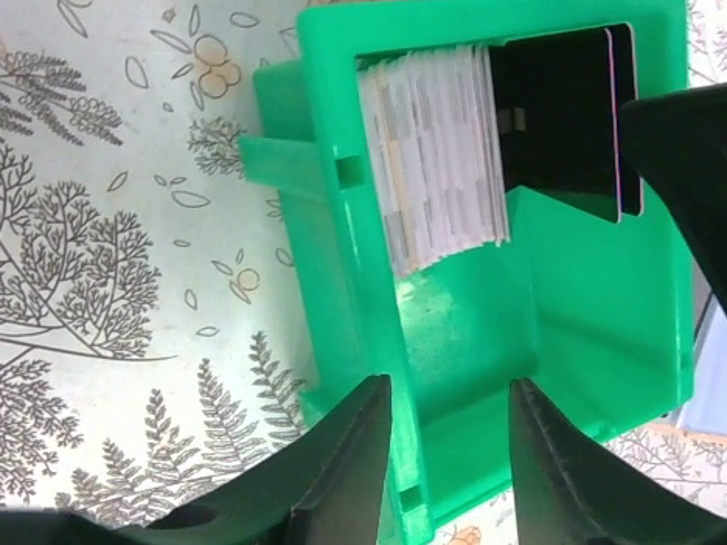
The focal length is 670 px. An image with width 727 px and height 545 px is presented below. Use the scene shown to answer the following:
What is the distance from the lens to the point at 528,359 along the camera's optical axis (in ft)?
0.943

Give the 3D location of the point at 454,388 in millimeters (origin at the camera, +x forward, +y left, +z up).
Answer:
(272, -38, -48)

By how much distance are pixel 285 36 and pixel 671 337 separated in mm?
162

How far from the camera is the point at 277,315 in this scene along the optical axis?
0.237m

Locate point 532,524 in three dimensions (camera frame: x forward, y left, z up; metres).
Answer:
(0.103, -0.027, -0.041)

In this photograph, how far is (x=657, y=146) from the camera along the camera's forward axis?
0.163m

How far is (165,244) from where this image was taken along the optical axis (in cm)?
21.7

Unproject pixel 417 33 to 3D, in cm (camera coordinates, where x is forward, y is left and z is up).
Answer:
(15.4, -1.3, 5.4)

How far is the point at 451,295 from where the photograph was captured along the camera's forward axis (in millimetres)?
264

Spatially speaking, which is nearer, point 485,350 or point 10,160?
point 10,160

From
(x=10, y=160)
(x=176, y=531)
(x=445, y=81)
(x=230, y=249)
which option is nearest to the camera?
(x=176, y=531)

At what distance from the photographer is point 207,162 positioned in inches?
8.56

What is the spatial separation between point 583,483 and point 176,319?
0.166 m

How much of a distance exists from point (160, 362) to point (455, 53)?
13.3 cm

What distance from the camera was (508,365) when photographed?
28.3 cm

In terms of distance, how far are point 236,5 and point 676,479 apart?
0.329m

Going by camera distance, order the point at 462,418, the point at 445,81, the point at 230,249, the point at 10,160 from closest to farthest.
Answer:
the point at 445,81
the point at 10,160
the point at 230,249
the point at 462,418

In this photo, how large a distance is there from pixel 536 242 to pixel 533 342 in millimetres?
47

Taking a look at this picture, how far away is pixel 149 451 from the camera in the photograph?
22.7 cm

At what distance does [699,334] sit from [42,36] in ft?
1.015

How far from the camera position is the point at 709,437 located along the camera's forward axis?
365mm

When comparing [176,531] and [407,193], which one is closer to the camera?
[176,531]

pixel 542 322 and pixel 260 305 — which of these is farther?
pixel 542 322
